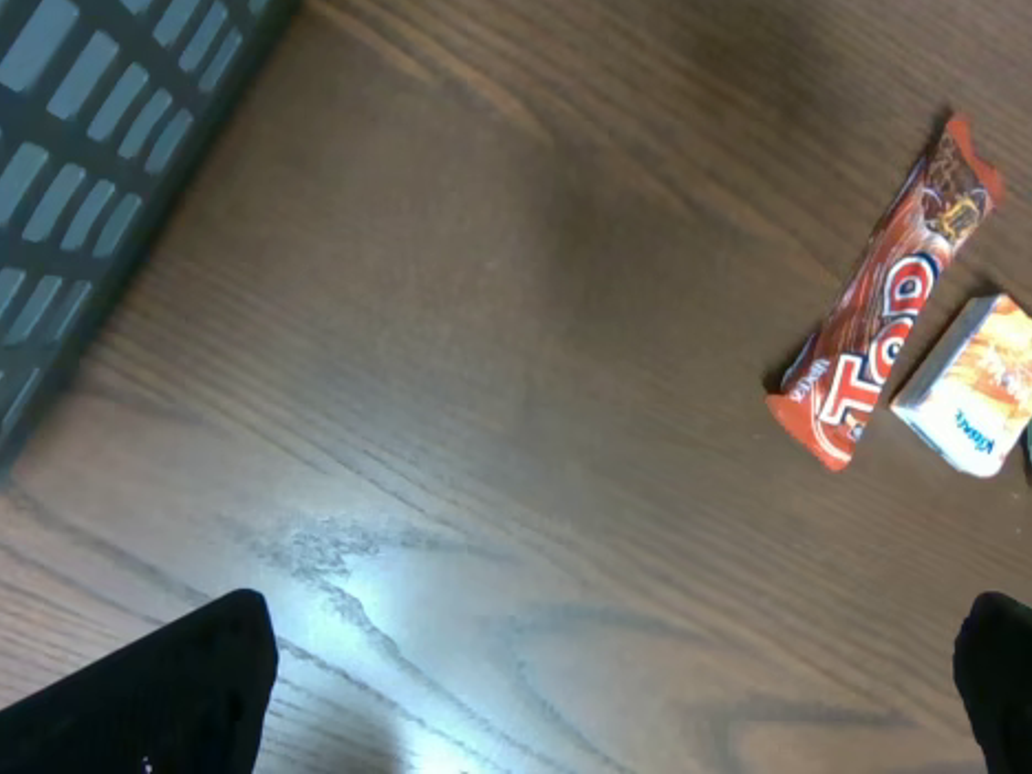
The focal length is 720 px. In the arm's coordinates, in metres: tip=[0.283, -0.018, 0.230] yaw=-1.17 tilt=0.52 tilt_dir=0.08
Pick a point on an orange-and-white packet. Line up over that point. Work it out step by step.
Orange-and-white packet: at (821, 406)
Where the gripper would land: (519, 468)
Gap right in the picture ≈ 0.137 m
Gap up in the picture ≈ 0.030 m
Picture right, in the arm's axes = (cos(yaw), sin(yaw)) = (cos(-1.17), sin(-1.17)) = (0.390, -0.921)
Picture up, in the arm's axes = (-sin(yaw), cos(yaw)) = (0.921, 0.390)
Move = gap right * picture right + gap up * picture up = 0.137 * (0.390, -0.921) + 0.030 * (0.921, 0.390) = (0.081, -0.114) m
Goal = tip + move = (0.283, -0.018) + (0.081, -0.114) = (0.364, -0.132) m
Length of the move = sqrt(0.081^2 + (-0.114)^2) = 0.140 m
Lined up before moving (within 0.02 m)? 0.140 >= 0.02, so no
